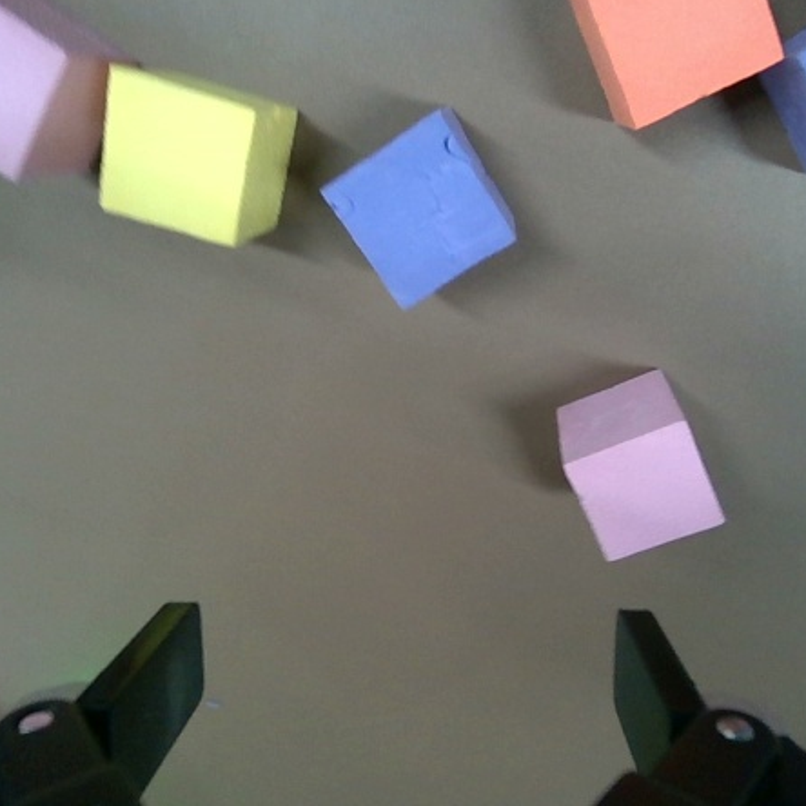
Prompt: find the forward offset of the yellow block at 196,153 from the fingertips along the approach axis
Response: 14.2 cm

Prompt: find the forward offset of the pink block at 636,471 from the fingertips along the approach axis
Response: 16.3 cm

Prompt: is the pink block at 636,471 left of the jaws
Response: No

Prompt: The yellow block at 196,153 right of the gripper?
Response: No

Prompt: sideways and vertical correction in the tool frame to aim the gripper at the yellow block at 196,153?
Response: Left 9.7 cm; up 14.4 cm

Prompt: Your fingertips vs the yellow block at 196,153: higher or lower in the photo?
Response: Lower

